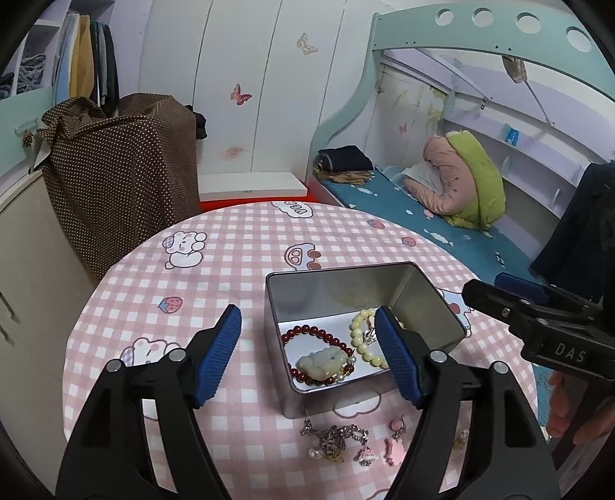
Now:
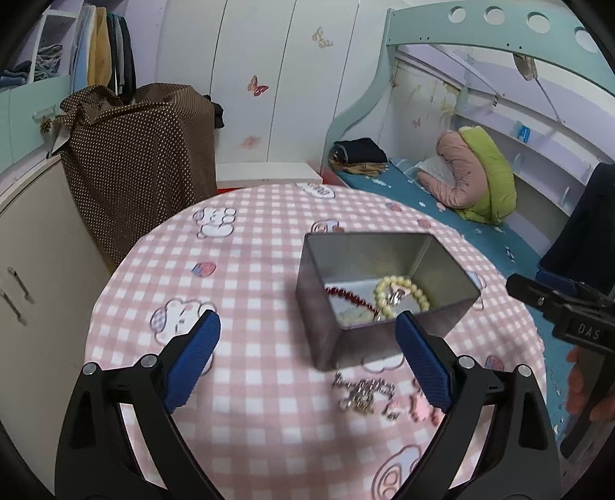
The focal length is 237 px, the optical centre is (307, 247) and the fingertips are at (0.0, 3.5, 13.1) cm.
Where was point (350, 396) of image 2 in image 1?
[319, 443]
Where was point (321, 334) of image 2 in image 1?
[284, 380]
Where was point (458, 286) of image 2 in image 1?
[443, 322]
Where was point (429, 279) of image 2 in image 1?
[412, 306]
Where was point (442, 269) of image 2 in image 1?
[426, 298]
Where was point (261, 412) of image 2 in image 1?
[228, 458]
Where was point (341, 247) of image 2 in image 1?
[309, 285]
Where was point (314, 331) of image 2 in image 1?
[280, 376]
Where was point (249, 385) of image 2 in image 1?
[215, 431]
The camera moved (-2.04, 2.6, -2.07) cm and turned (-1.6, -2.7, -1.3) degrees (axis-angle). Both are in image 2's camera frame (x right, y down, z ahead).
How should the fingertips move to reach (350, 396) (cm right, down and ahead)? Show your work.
Same point in image 1: (319, 443)
Lens distortion: too large to triangulate
Depth ≈ 15.2 cm
Right of the camera ≈ 3.2 cm
Down from the camera ≈ 11.4 cm
Offset = (right, down, depth) - fingertips = (3.2, 11.4, 15.2) - (0.0, 3.5, 13.1) = (3.2, 7.9, 2.1) cm
Would closing now pinch that exact spot? no
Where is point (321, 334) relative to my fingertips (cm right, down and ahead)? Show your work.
Same point in image 1: (284, 380)
Lens distortion: too large to triangulate
Depth ≈ 15.3 cm
Right of the camera ≈ 0.9 cm
Down from the camera ≈ 5.9 cm
Offset = (right, down, depth) - fingertips = (0.9, 5.9, 15.3) - (0.0, 3.5, 13.1) = (0.9, 2.4, 2.2) cm
Would closing now pinch that exact spot? no
